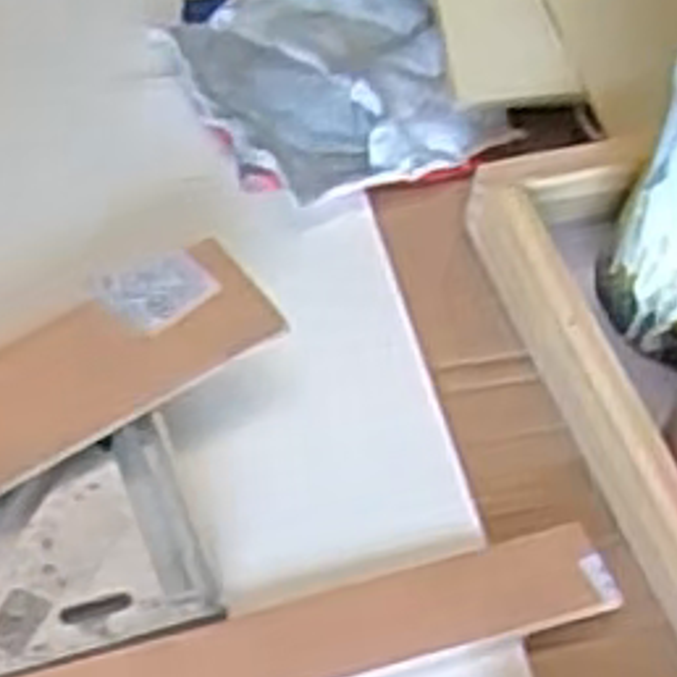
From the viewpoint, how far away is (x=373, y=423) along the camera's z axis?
70.9cm

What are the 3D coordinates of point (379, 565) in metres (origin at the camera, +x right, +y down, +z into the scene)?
(0.018, 0.098, 0.665)

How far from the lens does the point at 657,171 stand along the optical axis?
27.87 inches

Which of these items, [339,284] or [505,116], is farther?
[505,116]

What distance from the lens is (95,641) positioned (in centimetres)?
62.4

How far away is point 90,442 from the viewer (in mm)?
675

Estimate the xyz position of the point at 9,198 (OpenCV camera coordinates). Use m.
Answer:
(-0.170, -0.072, 0.797)

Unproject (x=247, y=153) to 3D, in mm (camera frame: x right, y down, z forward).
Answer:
(-47, -95, 804)

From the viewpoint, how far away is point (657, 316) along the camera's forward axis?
0.746m

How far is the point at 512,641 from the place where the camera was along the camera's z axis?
0.649 meters

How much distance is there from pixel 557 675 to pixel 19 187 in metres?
0.372

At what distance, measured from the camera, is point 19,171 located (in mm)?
807

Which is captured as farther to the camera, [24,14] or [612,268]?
[24,14]

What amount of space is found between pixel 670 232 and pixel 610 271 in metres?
0.052

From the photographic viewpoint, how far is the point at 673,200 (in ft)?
2.319

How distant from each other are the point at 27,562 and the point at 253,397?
0.137m

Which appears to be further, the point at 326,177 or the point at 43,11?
the point at 43,11

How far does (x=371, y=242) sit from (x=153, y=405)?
6.11 inches

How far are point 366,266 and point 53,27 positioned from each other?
24.7 centimetres

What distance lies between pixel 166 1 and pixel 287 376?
0.923 ft

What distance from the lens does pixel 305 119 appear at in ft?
2.669
